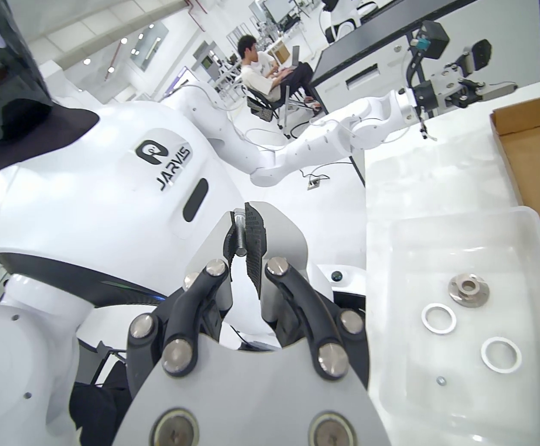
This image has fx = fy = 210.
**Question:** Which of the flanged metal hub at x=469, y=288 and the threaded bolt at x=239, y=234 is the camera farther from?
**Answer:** The flanged metal hub.

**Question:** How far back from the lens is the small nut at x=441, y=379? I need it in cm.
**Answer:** ~30.2 cm.

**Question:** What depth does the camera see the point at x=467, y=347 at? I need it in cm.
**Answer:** ~30.5 cm.

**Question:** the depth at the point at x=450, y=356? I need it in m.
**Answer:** ~0.312 m.

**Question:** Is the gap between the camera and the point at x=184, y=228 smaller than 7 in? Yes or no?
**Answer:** No.

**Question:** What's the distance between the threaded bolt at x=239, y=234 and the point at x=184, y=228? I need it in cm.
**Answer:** ~15.2 cm.

